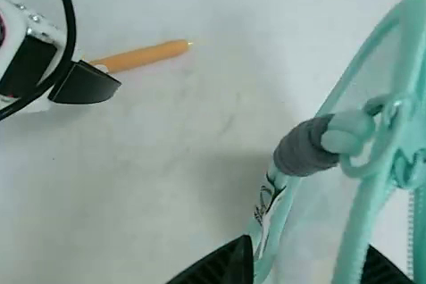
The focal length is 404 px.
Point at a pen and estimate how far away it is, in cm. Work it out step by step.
Pixel: (145, 54)
Edges: (104, 66), (191, 44)
Apparent size = √((191 - 104)² + (66 - 44)²) = 90 px
True size ≈ 6.8 cm
Depth = focal length × true size / apparent size = 404 × 6.8 / 90 = 30.5 cm
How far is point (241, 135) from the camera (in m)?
0.321
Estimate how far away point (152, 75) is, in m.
0.320
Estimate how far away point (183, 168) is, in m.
0.313
